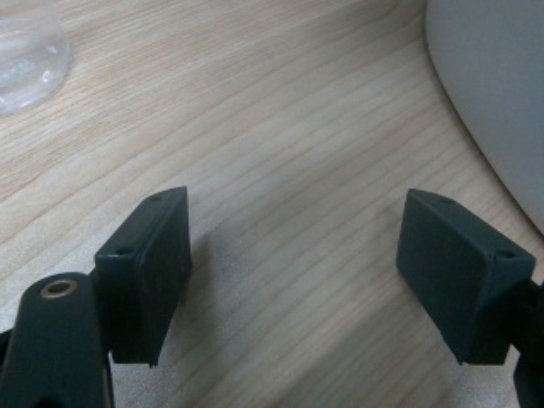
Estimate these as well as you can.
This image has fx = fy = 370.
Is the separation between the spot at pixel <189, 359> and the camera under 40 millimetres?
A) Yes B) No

B)

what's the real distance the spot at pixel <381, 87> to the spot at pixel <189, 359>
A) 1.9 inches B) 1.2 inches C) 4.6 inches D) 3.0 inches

C)

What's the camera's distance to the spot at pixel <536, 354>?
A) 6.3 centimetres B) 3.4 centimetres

A)

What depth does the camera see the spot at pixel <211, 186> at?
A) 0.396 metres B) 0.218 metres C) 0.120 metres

C)

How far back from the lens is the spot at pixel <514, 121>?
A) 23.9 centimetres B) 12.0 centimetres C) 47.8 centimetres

B)

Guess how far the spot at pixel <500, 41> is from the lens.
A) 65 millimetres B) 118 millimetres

B)

